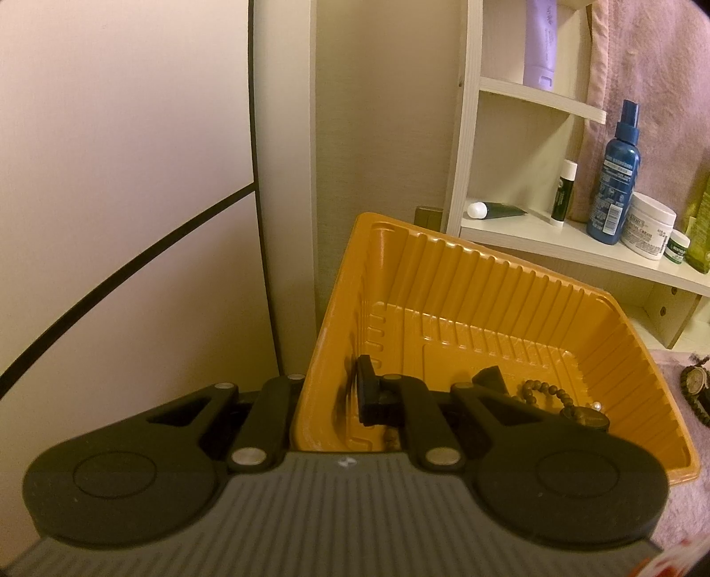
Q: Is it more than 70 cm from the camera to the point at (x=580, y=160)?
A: No.
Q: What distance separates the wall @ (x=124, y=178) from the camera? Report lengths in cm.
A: 18.1 cm.
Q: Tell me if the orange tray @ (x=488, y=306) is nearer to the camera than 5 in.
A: No.
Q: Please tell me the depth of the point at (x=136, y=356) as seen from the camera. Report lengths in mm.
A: 216 mm.
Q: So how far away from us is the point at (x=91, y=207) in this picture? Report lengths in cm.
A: 15.9 cm.
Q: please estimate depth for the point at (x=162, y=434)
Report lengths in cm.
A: 6.1 cm.
